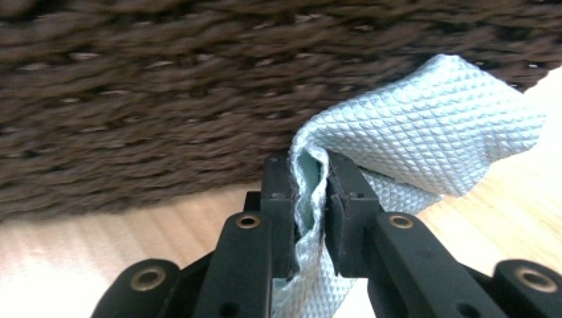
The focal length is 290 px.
what's the real distance pixel x=241, y=68 to the pale blue cloth seen at x=426, y=139
Round it.

My estimate is 2 in.

